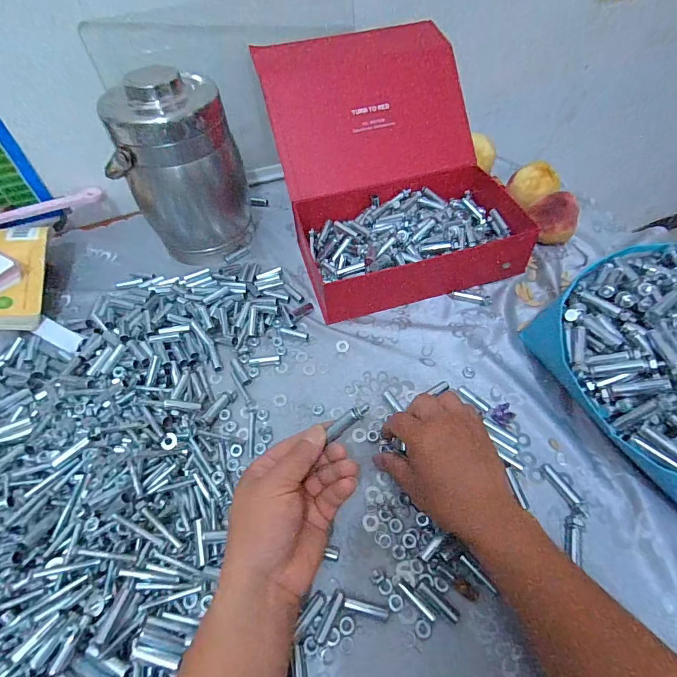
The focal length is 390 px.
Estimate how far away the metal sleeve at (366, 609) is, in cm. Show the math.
Endpoints: (343, 602), (388, 616)
True size ≈ 4.0 cm
Size in the image = √((388 − 343)² + (616 − 602)²) = 47 px
Depth = focal length × true size / size in the image = 390 × 4.0 / 47 = 33.2 cm
